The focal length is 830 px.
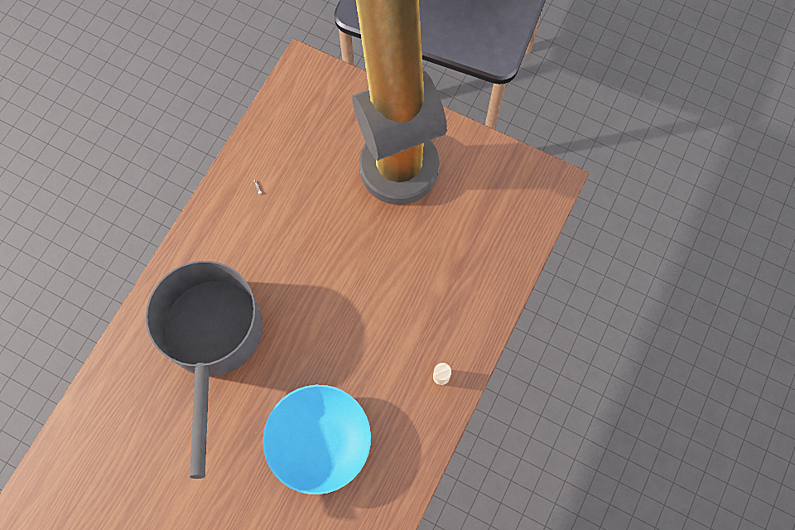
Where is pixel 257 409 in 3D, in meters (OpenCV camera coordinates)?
(-0.225, 0.232, 1.332)

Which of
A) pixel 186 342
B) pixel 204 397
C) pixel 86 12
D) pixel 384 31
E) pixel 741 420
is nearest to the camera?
pixel 384 31

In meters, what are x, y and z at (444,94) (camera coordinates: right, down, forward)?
(0.132, -0.480, 2.335)

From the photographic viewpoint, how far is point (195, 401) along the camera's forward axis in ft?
4.043

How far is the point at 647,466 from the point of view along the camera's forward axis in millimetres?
2012

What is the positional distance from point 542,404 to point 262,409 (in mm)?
937

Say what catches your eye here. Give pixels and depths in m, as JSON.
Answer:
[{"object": "cylinder", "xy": [441, 373], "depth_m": 1.306}, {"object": "bowl", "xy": [316, 439], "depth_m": 1.313}]

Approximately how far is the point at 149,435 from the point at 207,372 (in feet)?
0.535

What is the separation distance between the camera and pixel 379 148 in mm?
1240

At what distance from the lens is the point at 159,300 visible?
1325 mm

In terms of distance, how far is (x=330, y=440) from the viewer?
131.2 centimetres

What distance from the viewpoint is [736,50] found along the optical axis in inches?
93.67

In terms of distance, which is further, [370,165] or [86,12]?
[86,12]

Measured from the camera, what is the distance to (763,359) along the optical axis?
2.094 meters

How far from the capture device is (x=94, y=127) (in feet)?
7.562

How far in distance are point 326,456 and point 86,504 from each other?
0.379 m

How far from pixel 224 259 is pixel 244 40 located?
1.181 meters

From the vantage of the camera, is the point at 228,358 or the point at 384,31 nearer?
the point at 384,31
